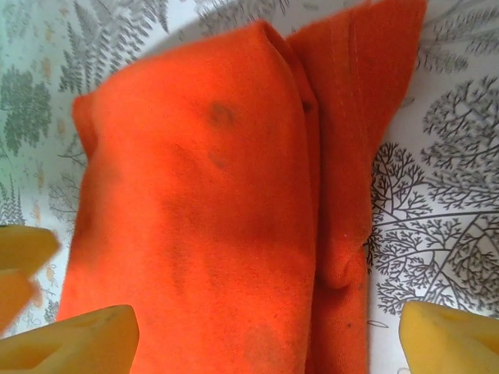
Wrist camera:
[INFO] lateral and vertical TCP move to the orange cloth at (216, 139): 1.7 cm to the left; 4.3 cm up.
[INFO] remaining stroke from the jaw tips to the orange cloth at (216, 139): 3.7 cm.
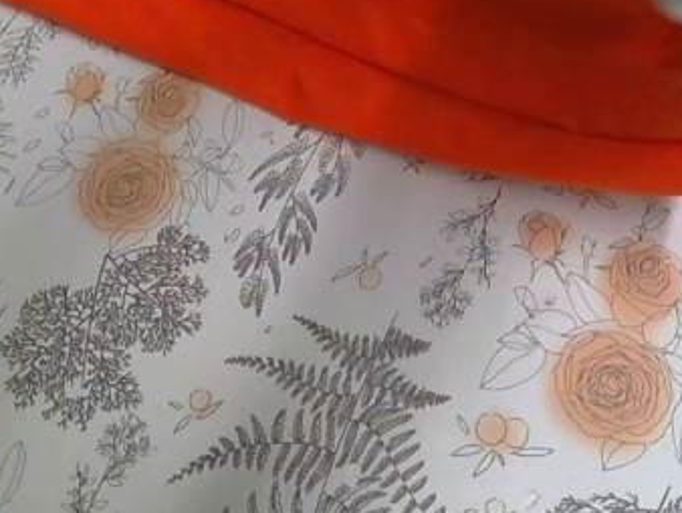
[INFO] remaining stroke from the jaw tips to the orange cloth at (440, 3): 25.1 cm.
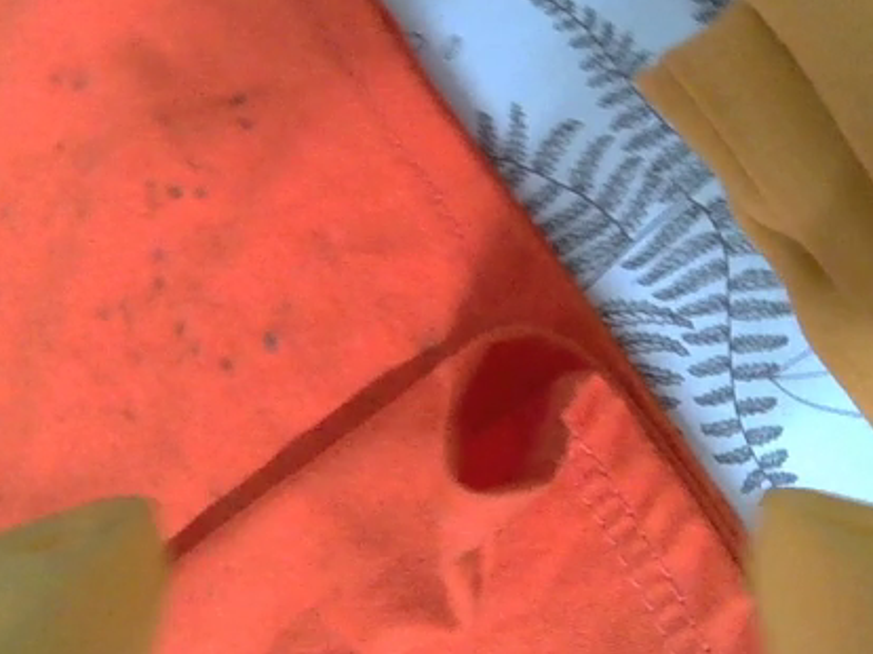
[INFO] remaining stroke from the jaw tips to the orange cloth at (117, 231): 9.3 cm.
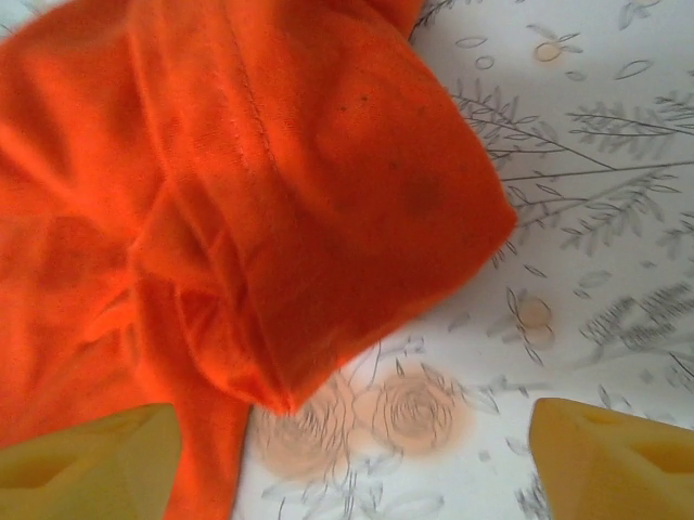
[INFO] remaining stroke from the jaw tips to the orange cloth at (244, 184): 3.3 cm.
